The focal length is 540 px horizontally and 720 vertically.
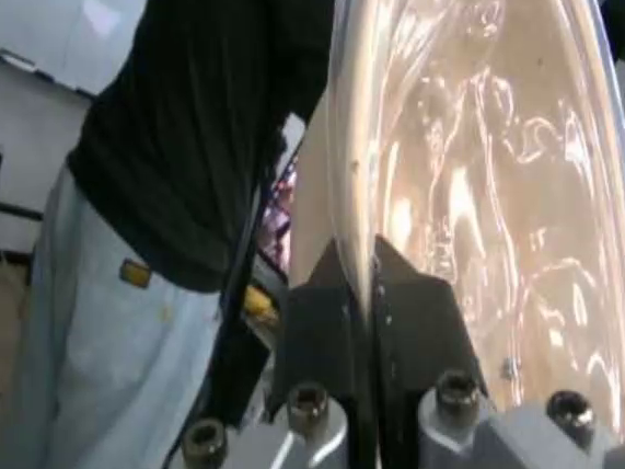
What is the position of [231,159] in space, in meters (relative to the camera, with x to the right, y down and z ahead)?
(-0.133, -0.091, 0.883)

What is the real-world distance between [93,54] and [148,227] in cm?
172.7

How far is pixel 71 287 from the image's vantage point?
90.3 centimetres

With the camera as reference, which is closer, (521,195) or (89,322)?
(521,195)

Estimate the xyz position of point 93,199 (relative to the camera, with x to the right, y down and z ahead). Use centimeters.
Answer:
(-35.9, -4.2, 87.7)

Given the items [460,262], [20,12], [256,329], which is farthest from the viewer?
[20,12]

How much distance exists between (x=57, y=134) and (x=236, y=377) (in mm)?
1567

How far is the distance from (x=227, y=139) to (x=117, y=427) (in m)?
0.419

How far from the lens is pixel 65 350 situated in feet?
2.985

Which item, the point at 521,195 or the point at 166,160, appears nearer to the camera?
the point at 521,195

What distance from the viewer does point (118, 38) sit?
2385 mm

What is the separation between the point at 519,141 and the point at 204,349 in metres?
0.874

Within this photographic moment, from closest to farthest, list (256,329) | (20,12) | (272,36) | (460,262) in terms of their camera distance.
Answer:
(460,262), (272,36), (256,329), (20,12)

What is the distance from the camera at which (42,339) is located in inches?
38.56

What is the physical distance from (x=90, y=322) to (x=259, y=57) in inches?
17.03

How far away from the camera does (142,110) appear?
848mm

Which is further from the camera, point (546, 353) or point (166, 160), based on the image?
point (166, 160)

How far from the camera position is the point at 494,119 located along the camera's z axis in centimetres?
20.3

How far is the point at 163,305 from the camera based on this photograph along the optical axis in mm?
916

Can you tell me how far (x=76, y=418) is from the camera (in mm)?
914

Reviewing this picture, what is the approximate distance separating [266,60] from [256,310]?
0.733 meters

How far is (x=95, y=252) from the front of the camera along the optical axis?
34.78 inches

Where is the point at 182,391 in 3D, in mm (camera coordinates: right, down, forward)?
(-241, 220, 993)
